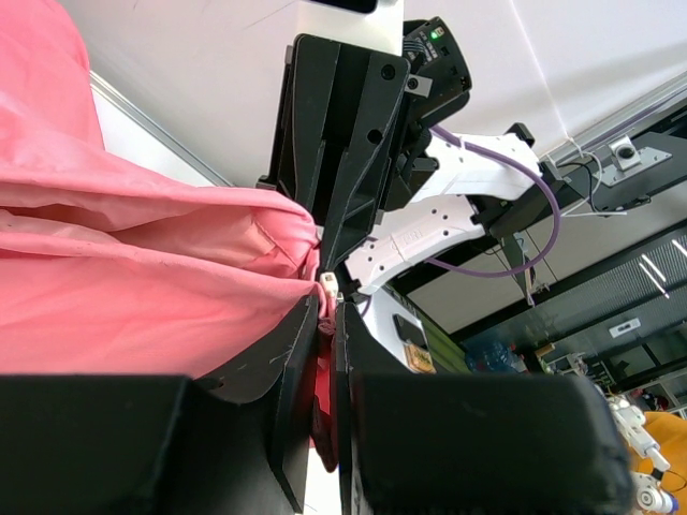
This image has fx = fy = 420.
Q1. how far away is the spot at [470, 346] from the camera in this shot
[centimetres] Return JSON.
A1. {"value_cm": 409.0}

Q2. How far does the spot at [112, 330] lie from the point of view of this shot? [centimetres] Return JSON.
A2. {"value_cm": 18.2}

Q3. Out of the spot at [523, 146] and the spot at [642, 379], which one is the farther away? Return JSON.
A3. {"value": "spot at [642, 379]"}

Q4. Estimate the distance from the camera to the spot at [414, 90]. [centimetres] Return JSON.
A4. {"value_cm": 23.4}

Q5. Please determine how far apart the spot at [570, 338] and the spot at [329, 197] are. [centimetres] Return JSON.
A5. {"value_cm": 449.4}

Q6. Is the spot at [329, 197] farther from the camera than the spot at [570, 338], or is it the other way around? Return JSON.
A6. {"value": "spot at [570, 338]"}

Q7. Say how far the spot at [642, 379] is from the spot at [414, 90]. [centimetres] Return JSON.
A7. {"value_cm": 524.5}

Q8. Tell me the distance between the spot at [470, 346] and the spot at [112, 330]. [centimetres] Return JSON.
A8. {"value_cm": 420.5}

